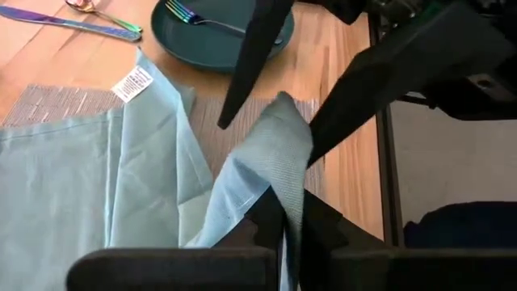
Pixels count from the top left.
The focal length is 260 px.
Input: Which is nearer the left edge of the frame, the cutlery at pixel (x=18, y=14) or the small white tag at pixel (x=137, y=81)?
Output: the cutlery
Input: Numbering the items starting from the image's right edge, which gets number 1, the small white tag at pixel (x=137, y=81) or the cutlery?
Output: the small white tag
